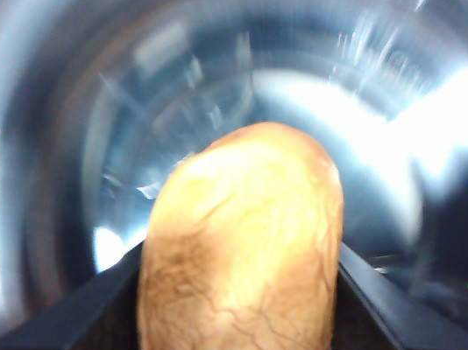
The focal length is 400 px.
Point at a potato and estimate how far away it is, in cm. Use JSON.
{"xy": [240, 253], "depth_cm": 8.4}
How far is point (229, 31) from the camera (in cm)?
14.6
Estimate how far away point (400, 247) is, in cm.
14.9
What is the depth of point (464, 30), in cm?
11.3
